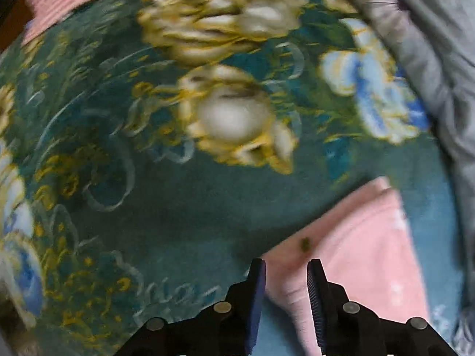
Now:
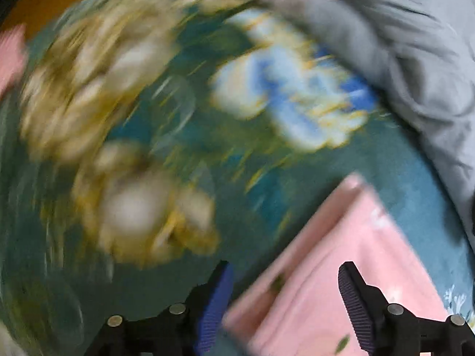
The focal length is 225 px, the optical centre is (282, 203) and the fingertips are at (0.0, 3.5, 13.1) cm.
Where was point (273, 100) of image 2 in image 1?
[358, 91]
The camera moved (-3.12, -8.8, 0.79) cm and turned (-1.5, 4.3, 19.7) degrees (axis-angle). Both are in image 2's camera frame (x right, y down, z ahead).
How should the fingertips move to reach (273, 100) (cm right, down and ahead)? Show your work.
In image 1: (358, 91)
Lens distortion: too large to triangulate
Estimated depth ≈ 21.2 cm
Right of the camera ≈ -0.9 cm
Down from the camera ≈ -10.5 cm
Offset = (right, down, depth) - fingertips = (-0.9, -10.5, 21.2) - (0.0, 3.5, 13.1) = (-0.9, -14.0, 8.1) cm
Between the fingers? no
